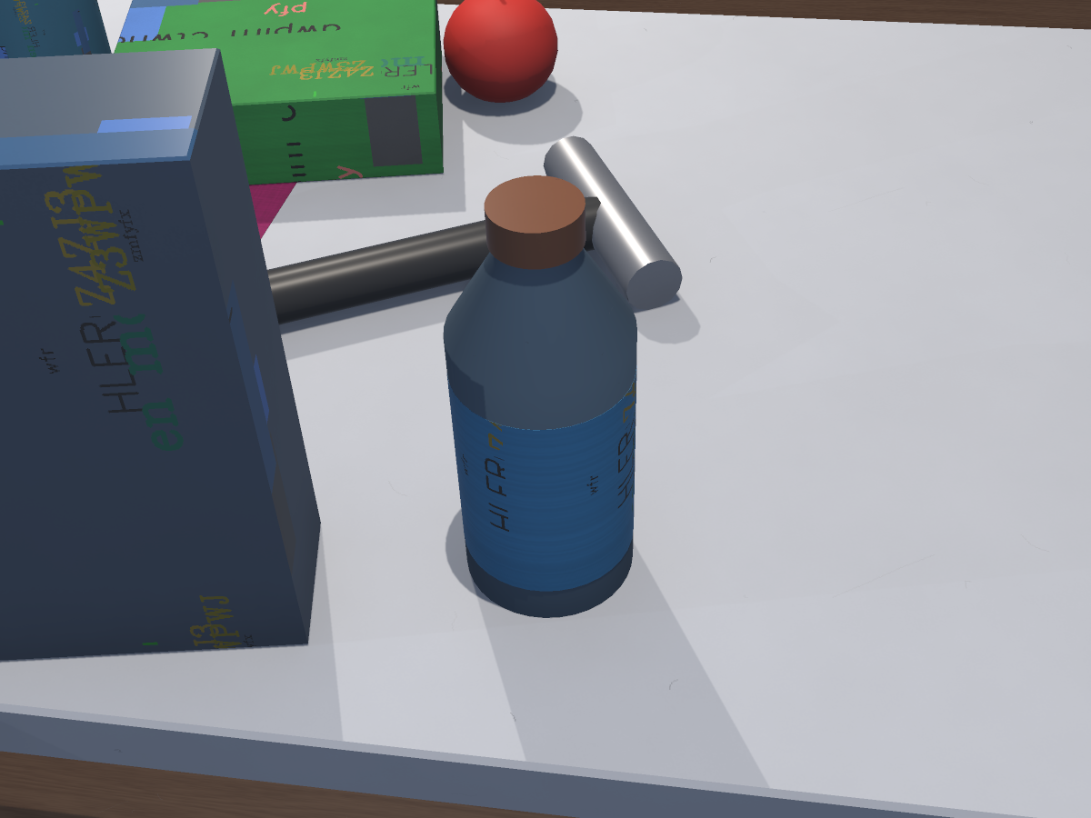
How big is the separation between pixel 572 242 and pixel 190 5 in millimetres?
434

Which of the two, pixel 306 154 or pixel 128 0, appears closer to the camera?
pixel 306 154

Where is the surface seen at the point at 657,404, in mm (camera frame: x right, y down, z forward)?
(47, -2, 565)

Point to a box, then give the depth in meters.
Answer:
(315, 80), 0.677 meters

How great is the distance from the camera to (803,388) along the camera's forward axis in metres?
0.569

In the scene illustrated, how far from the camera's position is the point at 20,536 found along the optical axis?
0.434 meters

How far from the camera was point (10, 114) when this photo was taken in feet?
1.182

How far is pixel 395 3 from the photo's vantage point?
0.736 meters

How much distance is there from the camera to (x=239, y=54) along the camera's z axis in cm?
69.9

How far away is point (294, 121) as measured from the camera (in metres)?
0.671

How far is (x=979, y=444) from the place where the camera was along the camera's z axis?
0.542 metres

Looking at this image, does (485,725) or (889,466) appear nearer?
(485,725)

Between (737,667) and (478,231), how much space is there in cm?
24.6

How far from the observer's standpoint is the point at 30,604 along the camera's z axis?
0.457 metres

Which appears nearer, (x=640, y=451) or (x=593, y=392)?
(x=593, y=392)

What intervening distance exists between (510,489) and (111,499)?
126 mm

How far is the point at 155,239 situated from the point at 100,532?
4.73 inches

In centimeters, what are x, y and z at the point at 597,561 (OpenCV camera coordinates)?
(1.8, 5.3, 47.1)
